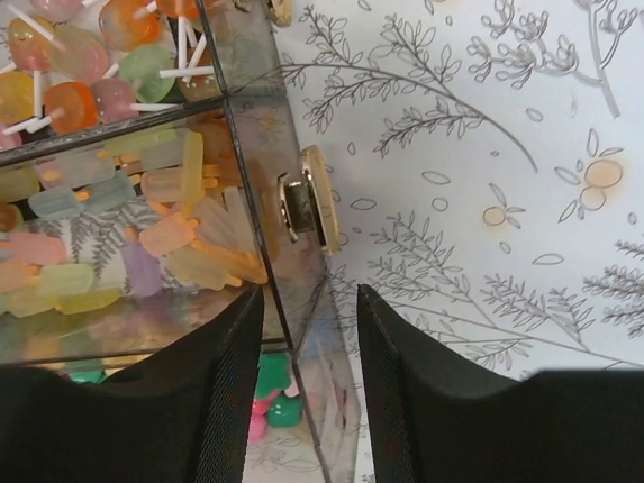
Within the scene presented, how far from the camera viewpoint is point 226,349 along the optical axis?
90 mm

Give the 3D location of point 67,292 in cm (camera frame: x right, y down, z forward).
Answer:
(-12.8, 2.6, 21.9)

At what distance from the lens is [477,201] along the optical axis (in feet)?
0.60

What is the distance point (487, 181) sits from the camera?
17.9cm

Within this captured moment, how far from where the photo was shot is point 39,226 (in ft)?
0.73

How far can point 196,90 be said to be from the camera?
177 mm

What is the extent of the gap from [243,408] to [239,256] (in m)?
0.09

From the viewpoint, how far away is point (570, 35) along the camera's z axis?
0.519 ft

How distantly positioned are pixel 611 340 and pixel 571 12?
13.4cm

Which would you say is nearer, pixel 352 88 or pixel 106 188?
pixel 352 88

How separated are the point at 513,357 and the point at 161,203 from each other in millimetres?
174

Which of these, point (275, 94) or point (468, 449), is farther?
point (275, 94)

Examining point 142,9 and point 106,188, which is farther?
point 106,188

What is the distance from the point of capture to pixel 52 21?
0.18 metres

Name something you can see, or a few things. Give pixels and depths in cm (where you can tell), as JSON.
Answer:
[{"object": "cloth", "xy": [514, 131], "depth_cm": 17.2}, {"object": "clear box", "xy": [247, 176]}]

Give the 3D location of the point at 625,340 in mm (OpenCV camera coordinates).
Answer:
(130, 42, 190)

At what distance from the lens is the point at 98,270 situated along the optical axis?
0.737 feet

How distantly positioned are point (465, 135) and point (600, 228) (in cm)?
6.6
